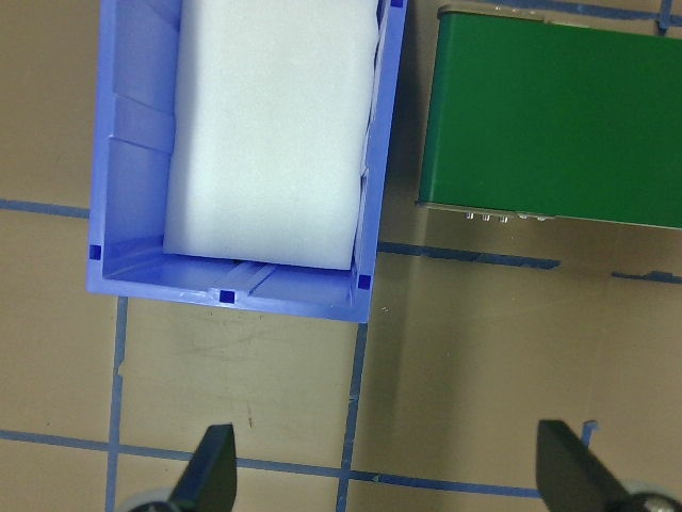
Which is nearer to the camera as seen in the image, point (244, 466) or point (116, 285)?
point (116, 285)

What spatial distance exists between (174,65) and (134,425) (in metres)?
0.361

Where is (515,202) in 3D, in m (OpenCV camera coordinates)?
(0.140, -0.045, 0.407)

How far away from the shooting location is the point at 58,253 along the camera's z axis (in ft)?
1.622

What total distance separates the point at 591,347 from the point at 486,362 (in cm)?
10.6

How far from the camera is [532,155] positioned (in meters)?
0.403

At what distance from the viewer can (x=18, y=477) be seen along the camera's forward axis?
528 mm

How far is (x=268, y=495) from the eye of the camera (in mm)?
522

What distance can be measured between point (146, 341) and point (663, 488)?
1.827 feet

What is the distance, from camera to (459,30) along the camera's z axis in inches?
15.46

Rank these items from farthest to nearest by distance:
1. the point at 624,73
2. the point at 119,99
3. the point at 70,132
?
the point at 70,132, the point at 624,73, the point at 119,99

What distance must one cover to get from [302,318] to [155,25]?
28.8cm

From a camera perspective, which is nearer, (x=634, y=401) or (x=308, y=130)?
(x=308, y=130)

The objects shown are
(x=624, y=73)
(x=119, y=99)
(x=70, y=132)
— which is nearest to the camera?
(x=119, y=99)

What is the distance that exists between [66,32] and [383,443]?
1.670 ft

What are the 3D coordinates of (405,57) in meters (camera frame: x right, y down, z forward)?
(0.056, -0.187, 0.461)

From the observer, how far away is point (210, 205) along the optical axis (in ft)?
1.479

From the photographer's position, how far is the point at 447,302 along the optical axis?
0.491 metres

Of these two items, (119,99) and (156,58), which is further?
(156,58)

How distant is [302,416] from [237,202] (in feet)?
0.753

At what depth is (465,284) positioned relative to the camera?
48.8cm

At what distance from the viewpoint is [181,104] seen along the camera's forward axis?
17.34 inches

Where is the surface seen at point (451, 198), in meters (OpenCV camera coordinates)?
(0.088, -0.048, 0.409)
